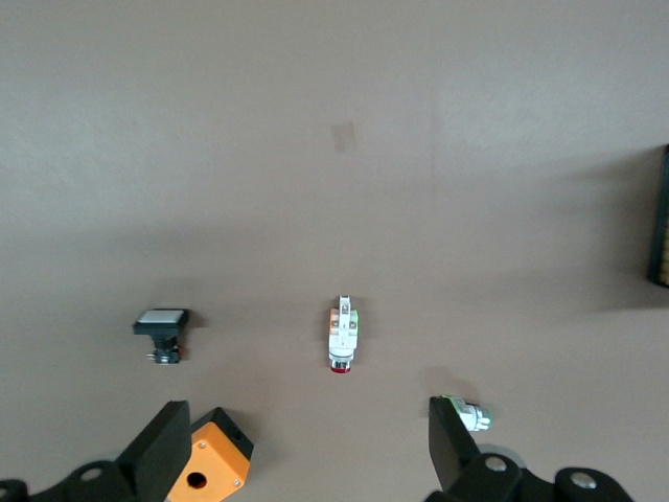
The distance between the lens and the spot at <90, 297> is 45.2 cm.
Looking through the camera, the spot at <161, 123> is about 41.6 cm away.
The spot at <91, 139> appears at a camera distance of 41.7 cm.
